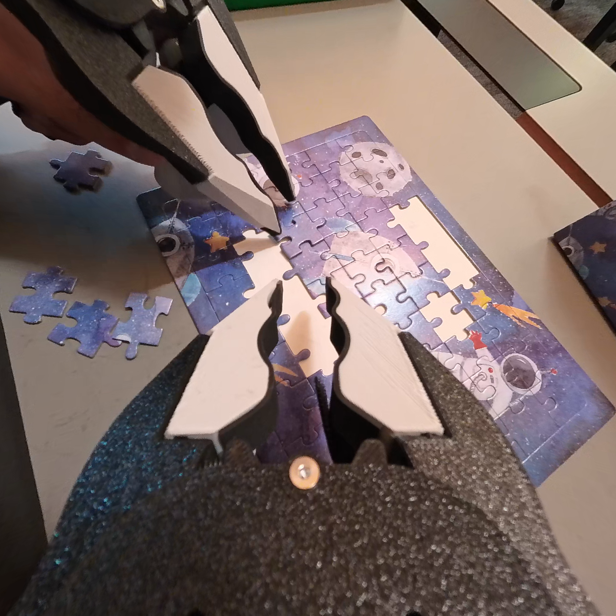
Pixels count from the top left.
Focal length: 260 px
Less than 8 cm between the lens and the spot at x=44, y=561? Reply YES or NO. YES
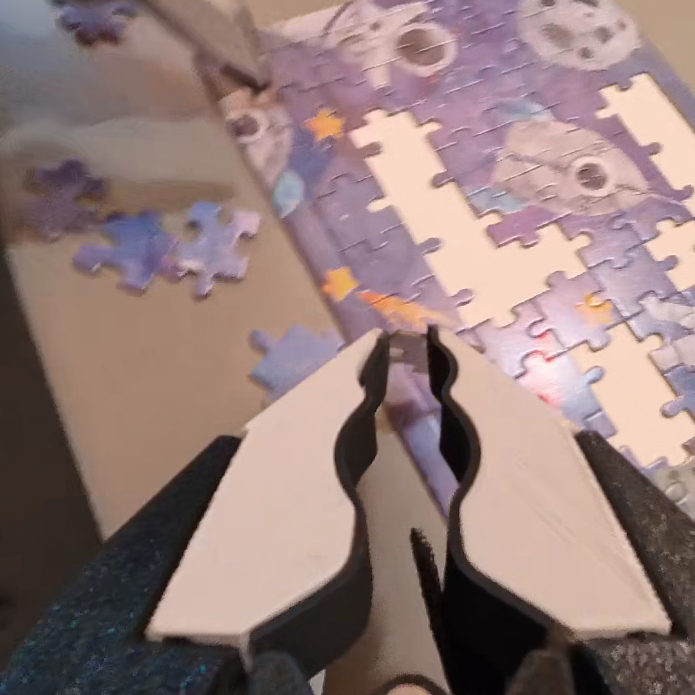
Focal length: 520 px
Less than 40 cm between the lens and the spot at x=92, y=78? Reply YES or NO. YES
